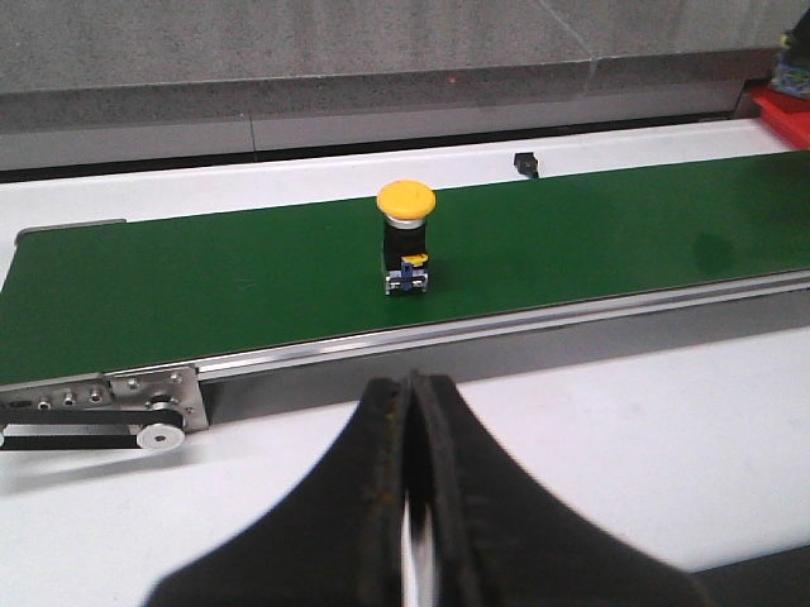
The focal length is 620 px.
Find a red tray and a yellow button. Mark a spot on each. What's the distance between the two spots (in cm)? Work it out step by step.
Red tray: pixel (786, 113), depth ≈ 78.8 cm
Yellow button: pixel (406, 201), depth ≈ 38.9 cm
Offset across the image ≈ 50.5 cm
Depth offset = 78.8 − 38.9 = 39.9 cm
Straight-line distance = √(offset across the image² + depth offset²) = √(50.5² + 39.9²) = 64.4 cm
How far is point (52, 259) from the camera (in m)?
0.451
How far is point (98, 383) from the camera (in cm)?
37.5
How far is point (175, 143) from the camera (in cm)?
64.8
